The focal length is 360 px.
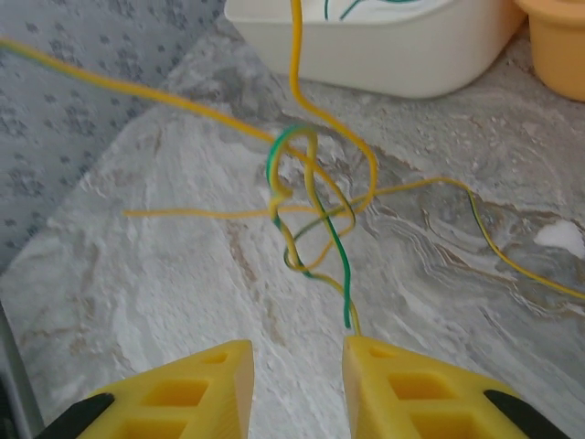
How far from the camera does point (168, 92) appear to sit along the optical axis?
19.51 inches

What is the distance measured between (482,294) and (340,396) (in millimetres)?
91

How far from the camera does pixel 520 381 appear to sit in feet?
0.516

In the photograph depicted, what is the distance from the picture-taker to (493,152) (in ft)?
0.719

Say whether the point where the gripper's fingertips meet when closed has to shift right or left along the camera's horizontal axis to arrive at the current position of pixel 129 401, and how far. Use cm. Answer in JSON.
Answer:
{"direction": "left", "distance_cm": 3.0}

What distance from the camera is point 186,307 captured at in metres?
0.276

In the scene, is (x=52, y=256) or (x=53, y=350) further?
(x=52, y=256)

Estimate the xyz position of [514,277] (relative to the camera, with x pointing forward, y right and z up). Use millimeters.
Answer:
(179, 112, -29)

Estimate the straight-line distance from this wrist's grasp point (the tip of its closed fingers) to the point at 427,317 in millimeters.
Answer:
120

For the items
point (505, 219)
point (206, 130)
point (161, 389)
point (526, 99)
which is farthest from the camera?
point (206, 130)

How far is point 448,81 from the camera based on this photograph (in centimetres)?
23.9

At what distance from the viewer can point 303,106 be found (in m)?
0.325

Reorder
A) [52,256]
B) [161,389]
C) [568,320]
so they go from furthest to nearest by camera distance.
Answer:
[52,256] > [568,320] > [161,389]

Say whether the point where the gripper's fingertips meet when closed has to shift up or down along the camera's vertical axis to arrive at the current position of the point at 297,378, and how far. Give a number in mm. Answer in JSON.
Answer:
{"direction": "down", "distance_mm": 56}

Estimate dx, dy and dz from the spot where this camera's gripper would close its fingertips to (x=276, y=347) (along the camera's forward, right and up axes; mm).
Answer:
(130, -12, -44)

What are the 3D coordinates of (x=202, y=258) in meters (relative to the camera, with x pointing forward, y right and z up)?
(0.295, -0.075, -0.032)

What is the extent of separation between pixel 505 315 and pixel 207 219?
235mm

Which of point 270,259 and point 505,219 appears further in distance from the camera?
point 270,259

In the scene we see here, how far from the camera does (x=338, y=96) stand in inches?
12.45

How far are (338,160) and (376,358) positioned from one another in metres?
0.214

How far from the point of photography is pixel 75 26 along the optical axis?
48.7 cm

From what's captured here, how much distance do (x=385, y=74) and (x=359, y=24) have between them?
4.5cm

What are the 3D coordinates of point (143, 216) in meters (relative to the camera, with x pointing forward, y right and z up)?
(0.370, -0.157, 0.004)

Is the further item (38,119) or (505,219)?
(38,119)

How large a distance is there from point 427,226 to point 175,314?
196 millimetres

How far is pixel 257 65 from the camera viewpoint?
1.363 feet

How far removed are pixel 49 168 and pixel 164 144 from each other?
0.223m
